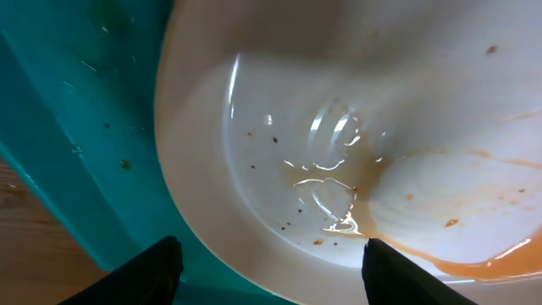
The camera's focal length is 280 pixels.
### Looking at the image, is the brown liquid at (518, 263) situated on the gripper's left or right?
I'd say right.

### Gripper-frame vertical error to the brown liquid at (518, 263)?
It's 25 millimetres down.

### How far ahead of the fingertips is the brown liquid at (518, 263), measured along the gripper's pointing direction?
Looks like 17 millimetres.

